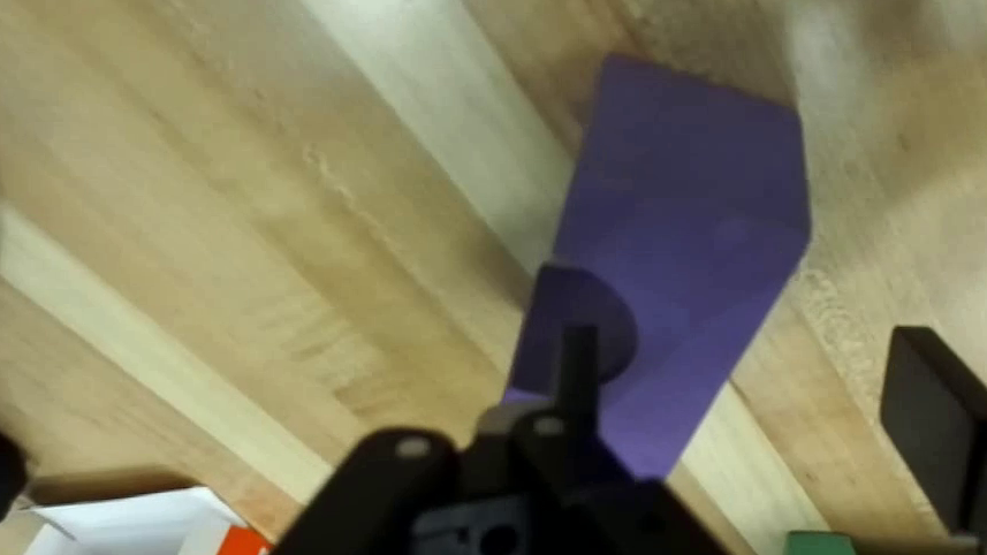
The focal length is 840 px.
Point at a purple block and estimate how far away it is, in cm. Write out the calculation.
Pixel: (696, 172)
Opposite edges: (555, 242), (770, 310)
Span in the image = √((770 - 555)² + (310 - 242)²) = 225 px
Physical span ≈ 3.7 cm
Depth = focal length · physical span / span in the image = 840 · 3.7 / 225 = 13.8 cm
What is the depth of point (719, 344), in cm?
14.4
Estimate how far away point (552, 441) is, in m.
0.118
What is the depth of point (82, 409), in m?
0.266
